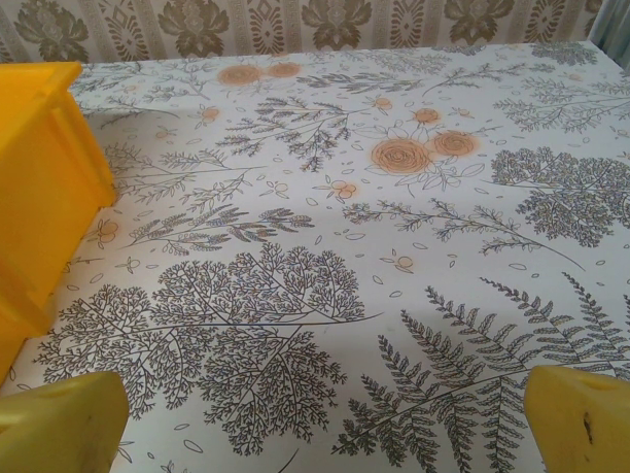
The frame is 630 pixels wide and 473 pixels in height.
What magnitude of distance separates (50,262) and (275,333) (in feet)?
0.40

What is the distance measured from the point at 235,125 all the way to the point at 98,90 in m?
0.15

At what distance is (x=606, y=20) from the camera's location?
391mm

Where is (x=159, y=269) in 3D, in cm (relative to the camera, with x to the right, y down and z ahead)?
(-8.5, 1.8, 22.0)

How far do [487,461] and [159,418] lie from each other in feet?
0.43

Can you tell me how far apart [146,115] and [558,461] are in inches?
13.43

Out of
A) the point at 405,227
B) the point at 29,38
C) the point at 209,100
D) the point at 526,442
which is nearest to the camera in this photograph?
the point at 526,442

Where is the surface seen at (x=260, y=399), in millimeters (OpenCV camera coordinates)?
(-23, 69, 170)

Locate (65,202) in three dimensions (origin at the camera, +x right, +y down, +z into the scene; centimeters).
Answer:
(-13.4, -1.8, 21.6)

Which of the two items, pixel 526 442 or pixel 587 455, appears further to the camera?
pixel 526 442

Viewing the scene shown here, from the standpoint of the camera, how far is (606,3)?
0.39 metres

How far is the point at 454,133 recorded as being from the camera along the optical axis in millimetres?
292

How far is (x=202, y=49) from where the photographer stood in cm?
41.6

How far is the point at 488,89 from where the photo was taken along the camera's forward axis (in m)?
0.33

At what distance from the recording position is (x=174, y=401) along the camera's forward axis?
172mm

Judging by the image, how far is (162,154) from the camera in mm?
291

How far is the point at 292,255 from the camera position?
0.22m

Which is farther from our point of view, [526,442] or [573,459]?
[526,442]

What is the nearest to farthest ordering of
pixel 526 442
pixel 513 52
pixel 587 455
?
pixel 587 455, pixel 526 442, pixel 513 52

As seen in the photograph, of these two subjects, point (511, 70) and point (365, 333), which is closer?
point (365, 333)

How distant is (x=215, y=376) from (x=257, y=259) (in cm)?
6.7

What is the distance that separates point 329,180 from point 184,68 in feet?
0.71

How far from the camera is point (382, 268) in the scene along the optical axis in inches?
8.39
